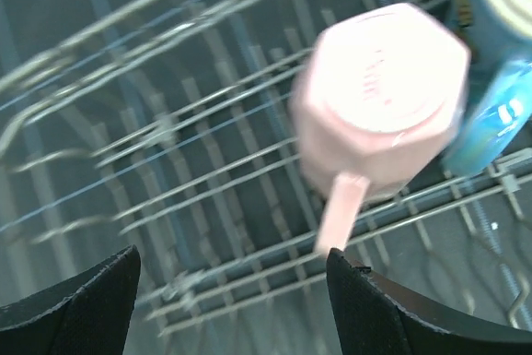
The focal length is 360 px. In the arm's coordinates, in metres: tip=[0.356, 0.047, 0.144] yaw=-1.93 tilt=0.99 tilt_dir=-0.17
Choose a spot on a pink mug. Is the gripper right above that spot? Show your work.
Pink mug: at (377, 103)
Spot straight below the gripper: (279, 254)
Offset right in the image ~ 0.058 m
Offset up in the image ~ 0.059 m
Image right, in the arm's axes = (cos(yaw), sin(yaw)) = (cos(-1.93), sin(-1.93)) = (-0.352, -0.936)
Image up, in the arm's axes = (-sin(yaw), cos(yaw)) = (0.936, -0.352)
Move = offset right * image right + offset up * image up = 0.058 * (-0.352, -0.936) + 0.059 * (0.936, -0.352) = (0.035, -0.075) m
New position = tip + move = (0.356, 0.047) + (0.035, -0.075) = (0.391, -0.028) m
Distance to move = sqrt(0.035**2 + (-0.075)**2) = 0.083 m
Lined up (within 0.02 m)? 0.083 >= 0.02, so no
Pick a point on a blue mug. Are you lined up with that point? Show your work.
Blue mug: at (491, 21)
Spot straight below the gripper: (279, 254)
Offset right in the image ~ 0.102 m
Offset up in the image ~ 0.093 m
Image right, in the arm's axes = (cos(yaw), sin(yaw)) = (cos(-1.93), sin(-1.93)) = (-0.352, -0.936)
Image up, in the arm's axes = (-sin(yaw), cos(yaw)) = (0.936, -0.352)
Move = offset right * image right + offset up * image up = 0.102 * (-0.352, -0.936) + 0.093 * (0.936, -0.352) = (0.051, -0.128) m
New position = tip + move = (0.356, 0.047) + (0.051, -0.128) = (0.407, -0.081) m
Distance to move = sqrt(0.051**2 + (-0.128)**2) = 0.138 m
Lined up (within 0.02 m)? 0.138 >= 0.02, so no
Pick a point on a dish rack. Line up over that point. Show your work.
Dish rack: at (142, 132)
Spot straight below the gripper: (279, 254)
Offset right in the image ~ -0.110 m
Offset up in the image ~ 0.097 m
Image right, in the arm's axes = (cos(yaw), sin(yaw)) = (cos(-1.93), sin(-1.93)) = (-0.352, -0.936)
Image up, in the arm's axes = (-sin(yaw), cos(yaw)) = (0.936, -0.352)
Move = offset right * image right + offset up * image up = -0.110 * (-0.352, -0.936) + 0.097 * (0.936, -0.352) = (0.130, 0.069) m
New position = tip + move = (0.356, 0.047) + (0.130, 0.069) = (0.486, 0.116) m
Distance to move = sqrt(0.130**2 + 0.069**2) = 0.147 m
Lined up before moving (within 0.02 m)? 0.147 >= 0.02, so no
